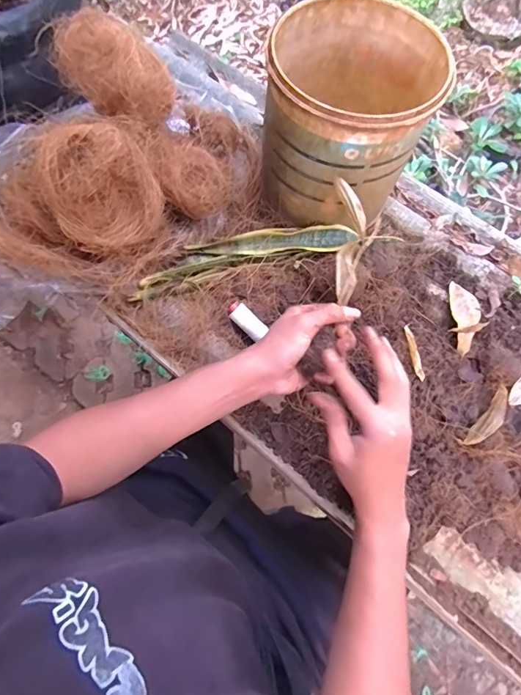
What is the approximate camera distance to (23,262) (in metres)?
0.440

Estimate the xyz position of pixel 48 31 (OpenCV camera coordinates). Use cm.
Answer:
(-23.3, -34.8, 42.6)

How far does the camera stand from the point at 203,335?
1.532ft

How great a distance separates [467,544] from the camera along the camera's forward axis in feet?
1.366

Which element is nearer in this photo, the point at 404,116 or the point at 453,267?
the point at 404,116

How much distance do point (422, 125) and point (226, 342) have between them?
0.295m

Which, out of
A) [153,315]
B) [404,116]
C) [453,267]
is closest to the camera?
[404,116]

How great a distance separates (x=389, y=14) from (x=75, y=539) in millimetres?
572

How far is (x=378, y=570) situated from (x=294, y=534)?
0.659 metres

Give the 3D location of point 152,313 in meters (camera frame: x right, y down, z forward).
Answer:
(-0.123, -0.040, 0.467)

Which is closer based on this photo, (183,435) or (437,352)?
(183,435)

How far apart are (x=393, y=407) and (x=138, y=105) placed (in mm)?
417

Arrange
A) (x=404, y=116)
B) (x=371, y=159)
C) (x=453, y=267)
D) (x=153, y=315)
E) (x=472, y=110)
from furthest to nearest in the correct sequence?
(x=472, y=110)
(x=453, y=267)
(x=153, y=315)
(x=371, y=159)
(x=404, y=116)

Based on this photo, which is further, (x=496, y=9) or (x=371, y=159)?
(x=496, y=9)

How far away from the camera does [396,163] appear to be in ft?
1.374

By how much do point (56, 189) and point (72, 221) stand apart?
3.3cm

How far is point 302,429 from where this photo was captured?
0.447 metres

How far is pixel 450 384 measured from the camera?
468mm

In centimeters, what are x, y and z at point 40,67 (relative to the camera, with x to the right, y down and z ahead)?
(-25.7, -32.9, 45.7)

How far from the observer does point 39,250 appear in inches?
16.50

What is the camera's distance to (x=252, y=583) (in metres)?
0.496

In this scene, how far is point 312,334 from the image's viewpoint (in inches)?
14.96

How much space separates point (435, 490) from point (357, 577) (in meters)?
0.125
